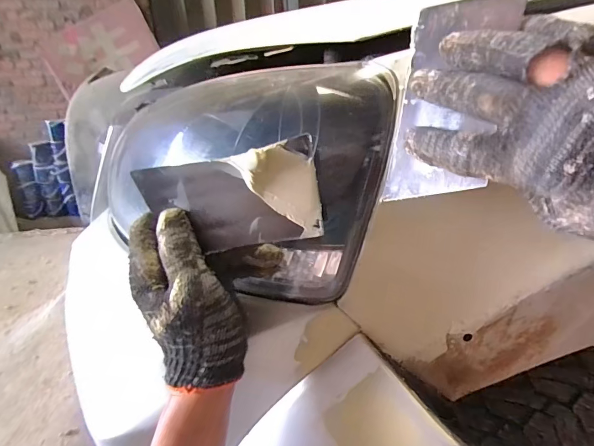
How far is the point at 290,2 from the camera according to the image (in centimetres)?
217.8

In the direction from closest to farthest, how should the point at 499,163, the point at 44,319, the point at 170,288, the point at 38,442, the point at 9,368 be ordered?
the point at 499,163, the point at 170,288, the point at 38,442, the point at 9,368, the point at 44,319

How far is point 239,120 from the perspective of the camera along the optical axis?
0.382 m

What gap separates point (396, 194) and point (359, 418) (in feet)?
0.578

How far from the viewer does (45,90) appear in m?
1.725

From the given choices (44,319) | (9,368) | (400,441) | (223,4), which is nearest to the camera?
(400,441)

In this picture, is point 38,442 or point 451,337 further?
point 38,442

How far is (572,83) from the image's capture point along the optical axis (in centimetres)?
16.7

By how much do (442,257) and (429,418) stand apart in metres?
0.118

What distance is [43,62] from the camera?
1686 millimetres

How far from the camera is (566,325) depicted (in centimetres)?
28.6

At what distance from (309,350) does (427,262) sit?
12.1 centimetres

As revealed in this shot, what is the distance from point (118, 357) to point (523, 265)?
1.838 ft

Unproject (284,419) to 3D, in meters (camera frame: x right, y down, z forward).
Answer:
(-0.010, 0.168, 0.306)

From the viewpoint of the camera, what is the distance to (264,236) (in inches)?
10.21

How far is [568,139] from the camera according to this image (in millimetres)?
162

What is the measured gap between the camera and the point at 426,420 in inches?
10.19

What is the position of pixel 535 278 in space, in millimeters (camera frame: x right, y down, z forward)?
(182, 43, 267)

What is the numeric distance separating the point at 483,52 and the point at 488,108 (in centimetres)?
3.2

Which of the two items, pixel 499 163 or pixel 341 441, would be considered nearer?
pixel 499 163

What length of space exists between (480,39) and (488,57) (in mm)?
12

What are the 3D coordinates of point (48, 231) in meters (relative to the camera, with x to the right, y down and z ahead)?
(-1.195, 0.041, 1.746)

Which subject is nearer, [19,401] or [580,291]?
[580,291]
